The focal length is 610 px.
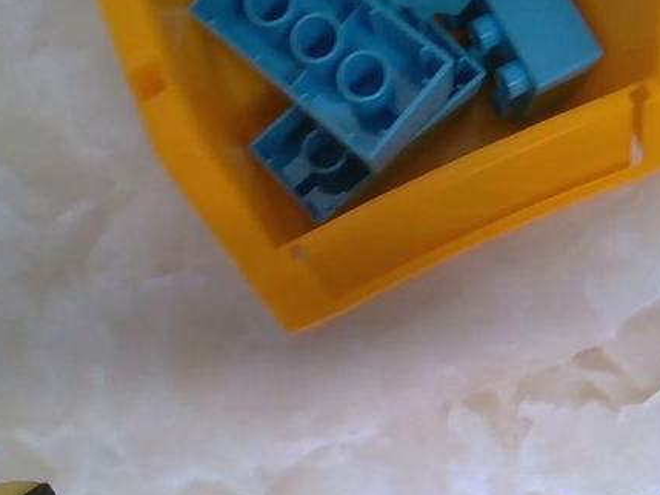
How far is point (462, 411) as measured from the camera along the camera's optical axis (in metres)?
0.185

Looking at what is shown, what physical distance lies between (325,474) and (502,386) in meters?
0.062

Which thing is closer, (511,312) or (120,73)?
(511,312)

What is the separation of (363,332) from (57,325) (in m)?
0.103

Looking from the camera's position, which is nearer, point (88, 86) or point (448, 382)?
point (448, 382)

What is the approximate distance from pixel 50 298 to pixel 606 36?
18.7cm

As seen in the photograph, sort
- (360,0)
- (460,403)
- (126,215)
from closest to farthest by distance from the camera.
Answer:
(360,0) → (460,403) → (126,215)

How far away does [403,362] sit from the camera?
0.620 ft

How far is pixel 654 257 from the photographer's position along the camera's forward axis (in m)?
0.185

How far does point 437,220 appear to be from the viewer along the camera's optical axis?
0.516 ft

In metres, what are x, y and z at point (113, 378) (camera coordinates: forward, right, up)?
(0.199, -0.072, -0.044)

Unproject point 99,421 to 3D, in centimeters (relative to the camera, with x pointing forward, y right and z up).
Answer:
(19.8, -7.6, -5.8)

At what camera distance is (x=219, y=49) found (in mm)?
181

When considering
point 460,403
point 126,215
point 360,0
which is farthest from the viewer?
point 126,215

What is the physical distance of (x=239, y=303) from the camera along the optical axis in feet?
0.650

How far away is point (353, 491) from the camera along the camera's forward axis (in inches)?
7.28

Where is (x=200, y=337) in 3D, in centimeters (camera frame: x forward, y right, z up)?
(19.8, -4.2, -3.0)

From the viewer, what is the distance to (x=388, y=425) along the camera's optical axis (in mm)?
187

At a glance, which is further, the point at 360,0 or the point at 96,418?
the point at 96,418

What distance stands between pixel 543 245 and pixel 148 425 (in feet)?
0.459

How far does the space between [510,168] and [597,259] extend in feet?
0.180

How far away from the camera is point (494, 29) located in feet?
0.551
